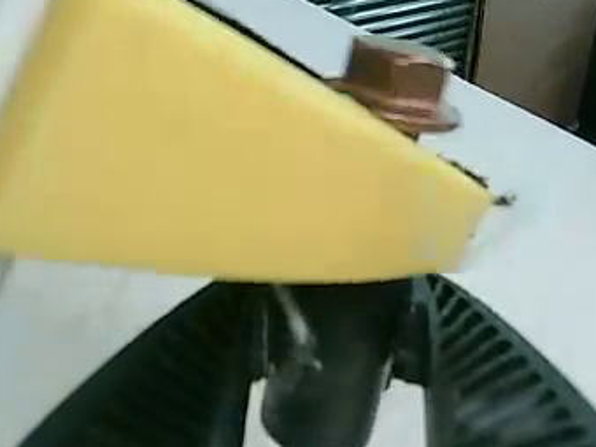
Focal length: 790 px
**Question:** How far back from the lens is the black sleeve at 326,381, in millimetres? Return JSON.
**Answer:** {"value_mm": 128}

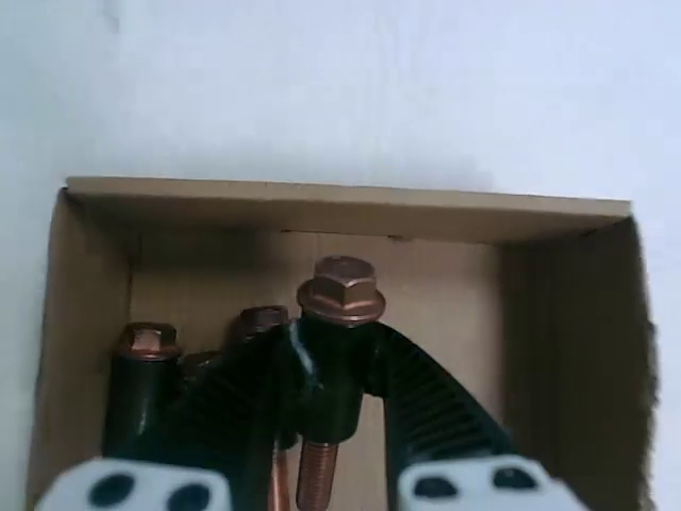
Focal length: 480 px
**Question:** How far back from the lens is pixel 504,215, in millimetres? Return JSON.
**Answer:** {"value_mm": 141}

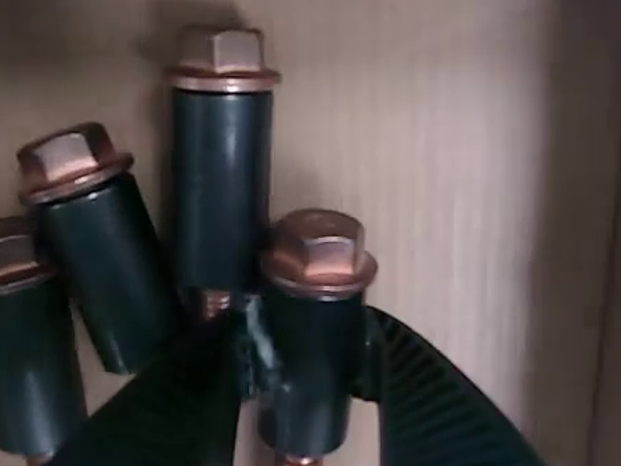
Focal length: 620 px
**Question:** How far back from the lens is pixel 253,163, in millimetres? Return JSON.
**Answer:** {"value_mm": 128}

